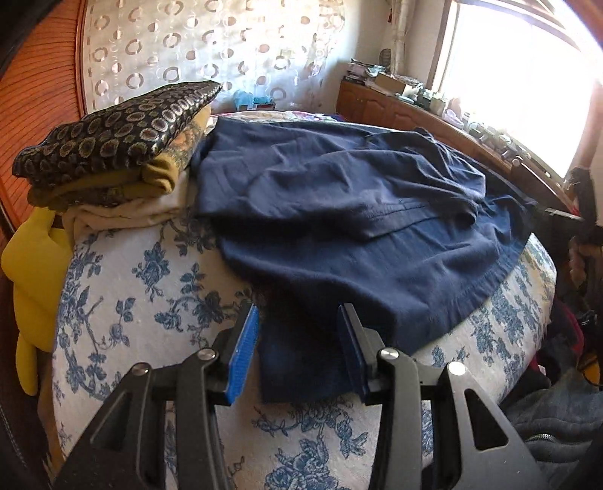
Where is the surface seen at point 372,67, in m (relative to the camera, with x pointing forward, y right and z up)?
(1.514, 0.644, 1.632)

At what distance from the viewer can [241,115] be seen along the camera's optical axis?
3.762ft

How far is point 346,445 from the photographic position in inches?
3.35

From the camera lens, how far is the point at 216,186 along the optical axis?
0.182 m

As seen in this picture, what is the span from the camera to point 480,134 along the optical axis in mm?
1039

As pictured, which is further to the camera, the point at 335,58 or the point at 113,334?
the point at 335,58

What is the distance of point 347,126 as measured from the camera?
351 mm

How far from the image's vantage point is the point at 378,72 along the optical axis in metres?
1.454

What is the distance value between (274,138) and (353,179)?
12.6 cm

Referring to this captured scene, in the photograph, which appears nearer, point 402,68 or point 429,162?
point 429,162

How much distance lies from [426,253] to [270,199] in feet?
0.459

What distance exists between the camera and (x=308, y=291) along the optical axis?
0.126m

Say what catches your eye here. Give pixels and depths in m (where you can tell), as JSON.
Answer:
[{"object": "navy garment", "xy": [339, 211], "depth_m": 0.175}, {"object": "wooden cabinet", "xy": [381, 109], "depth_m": 1.565}, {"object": "bed", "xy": [158, 271], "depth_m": 0.139}, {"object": "bright window", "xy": [520, 75]}, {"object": "dotted curtain", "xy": [211, 49]}]

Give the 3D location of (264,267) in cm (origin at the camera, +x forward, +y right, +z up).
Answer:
(14.2, -2.2, -1.0)

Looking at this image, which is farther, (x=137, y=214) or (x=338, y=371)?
(x=137, y=214)

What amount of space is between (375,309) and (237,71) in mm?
2131

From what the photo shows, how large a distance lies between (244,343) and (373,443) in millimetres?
89

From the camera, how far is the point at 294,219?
167 millimetres
